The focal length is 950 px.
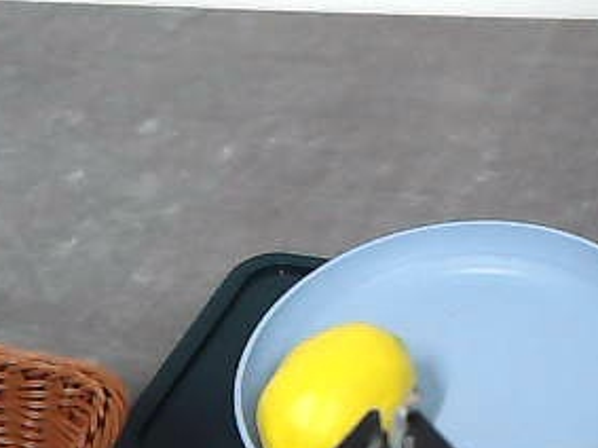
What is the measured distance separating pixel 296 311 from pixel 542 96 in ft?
0.922

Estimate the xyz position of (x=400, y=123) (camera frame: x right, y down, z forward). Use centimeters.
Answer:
(7.0, -7.0, 65.8)

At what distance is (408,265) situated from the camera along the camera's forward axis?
49.3cm

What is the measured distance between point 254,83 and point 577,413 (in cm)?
42.3

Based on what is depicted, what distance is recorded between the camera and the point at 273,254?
21.60 inches

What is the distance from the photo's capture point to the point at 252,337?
458 mm

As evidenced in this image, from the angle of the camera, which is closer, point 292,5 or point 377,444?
point 377,444

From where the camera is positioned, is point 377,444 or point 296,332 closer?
point 377,444

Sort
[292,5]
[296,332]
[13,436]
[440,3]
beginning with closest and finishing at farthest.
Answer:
1. [13,436]
2. [296,332]
3. [440,3]
4. [292,5]

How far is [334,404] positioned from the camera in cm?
37.8

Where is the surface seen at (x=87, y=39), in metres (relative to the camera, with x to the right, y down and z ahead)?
(-0.185, -0.163, 0.871)

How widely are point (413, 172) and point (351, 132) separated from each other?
0.235 ft

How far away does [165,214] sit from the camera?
2.026 ft

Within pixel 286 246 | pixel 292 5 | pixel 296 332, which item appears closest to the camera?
pixel 296 332

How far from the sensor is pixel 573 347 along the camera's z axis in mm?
432

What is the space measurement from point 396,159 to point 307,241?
0.098m

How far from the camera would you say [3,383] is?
429 millimetres

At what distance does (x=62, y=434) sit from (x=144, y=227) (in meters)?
0.211

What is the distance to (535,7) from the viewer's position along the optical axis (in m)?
0.757

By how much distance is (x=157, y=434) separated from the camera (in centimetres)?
45.4

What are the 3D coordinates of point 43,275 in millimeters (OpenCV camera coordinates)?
(-151, 31, 587)

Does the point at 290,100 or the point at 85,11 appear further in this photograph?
the point at 85,11

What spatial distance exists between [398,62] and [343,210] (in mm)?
194
